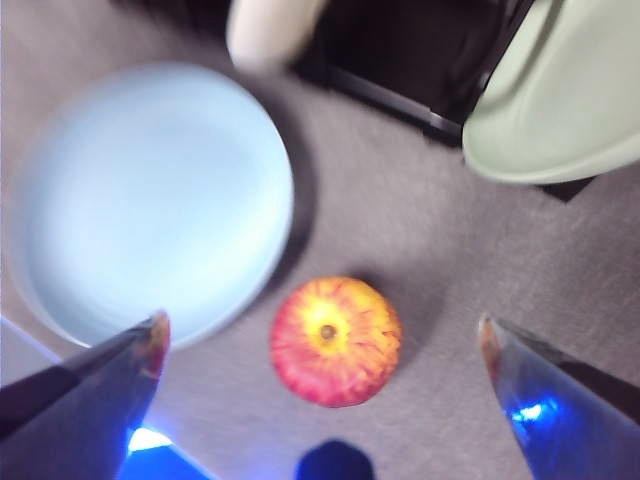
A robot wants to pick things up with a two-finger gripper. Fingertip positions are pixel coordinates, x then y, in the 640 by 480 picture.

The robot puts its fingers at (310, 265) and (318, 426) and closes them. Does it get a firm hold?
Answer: Yes

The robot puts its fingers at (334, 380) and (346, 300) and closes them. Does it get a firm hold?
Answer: No

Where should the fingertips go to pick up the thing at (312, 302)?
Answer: [[330, 423], [350, 261]]

